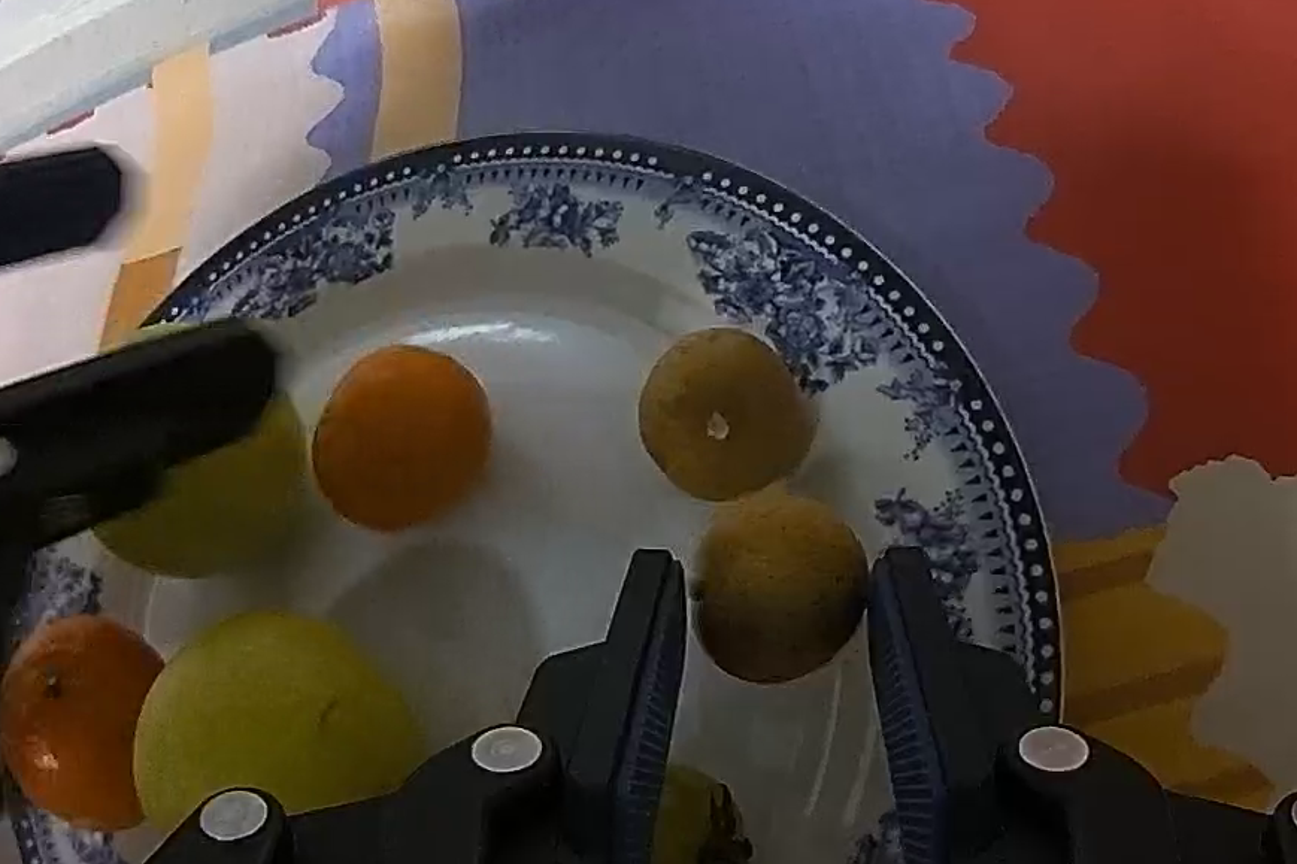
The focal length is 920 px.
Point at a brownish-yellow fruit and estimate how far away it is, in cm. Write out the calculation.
Pixel: (778, 584)
Edge pixels: (746, 680), (807, 497)
Size in pixels = sqrt((807 - 746)^2 + (680 - 497)^2) = 193 px
Physical size: about 2.6 cm
Distance = focal length * physical size / size in pixels = 920 * 2.6 / 193 = 12.4 cm
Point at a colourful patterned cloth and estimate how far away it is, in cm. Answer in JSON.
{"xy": [1241, 141], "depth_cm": 19.0}
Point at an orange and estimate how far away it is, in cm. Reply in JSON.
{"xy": [400, 434], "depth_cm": 14.3}
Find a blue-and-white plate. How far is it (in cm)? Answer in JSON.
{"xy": [882, 335], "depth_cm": 16.3}
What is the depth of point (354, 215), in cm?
19.7
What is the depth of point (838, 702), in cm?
13.6
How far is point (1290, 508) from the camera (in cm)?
14.8
